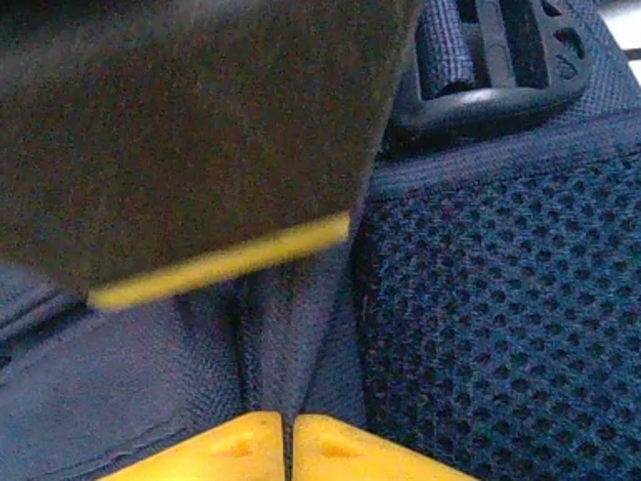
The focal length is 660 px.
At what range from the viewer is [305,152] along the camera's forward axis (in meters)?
0.07

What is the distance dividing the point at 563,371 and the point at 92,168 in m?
0.07

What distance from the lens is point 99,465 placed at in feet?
0.46

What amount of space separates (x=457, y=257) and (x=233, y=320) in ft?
0.14

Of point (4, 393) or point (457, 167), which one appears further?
point (4, 393)

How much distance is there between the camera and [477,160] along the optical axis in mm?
117

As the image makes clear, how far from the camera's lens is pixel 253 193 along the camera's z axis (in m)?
0.07

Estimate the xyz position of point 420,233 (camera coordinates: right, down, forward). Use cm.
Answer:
(1.7, -0.1, 11.5)

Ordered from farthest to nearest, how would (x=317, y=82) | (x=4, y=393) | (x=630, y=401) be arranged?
1. (x=4, y=393)
2. (x=630, y=401)
3. (x=317, y=82)

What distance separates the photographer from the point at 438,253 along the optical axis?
113 millimetres

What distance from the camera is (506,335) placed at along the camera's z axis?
10.4 cm

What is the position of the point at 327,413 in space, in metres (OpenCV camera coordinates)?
(0.001, 0.027, 0.104)

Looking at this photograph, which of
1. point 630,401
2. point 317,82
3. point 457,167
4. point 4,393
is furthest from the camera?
point 4,393

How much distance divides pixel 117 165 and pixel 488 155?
7.5 cm

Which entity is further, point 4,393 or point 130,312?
point 4,393

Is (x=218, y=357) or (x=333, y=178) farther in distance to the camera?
(x=218, y=357)

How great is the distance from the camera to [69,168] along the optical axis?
57 millimetres

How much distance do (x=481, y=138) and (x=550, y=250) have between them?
0.02m

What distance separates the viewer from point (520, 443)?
0.10 meters

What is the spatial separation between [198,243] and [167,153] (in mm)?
16

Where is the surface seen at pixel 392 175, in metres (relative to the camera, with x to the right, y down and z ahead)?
(0.013, -0.012, 0.121)

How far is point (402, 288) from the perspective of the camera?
0.371ft

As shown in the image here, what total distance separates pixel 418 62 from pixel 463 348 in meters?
0.05
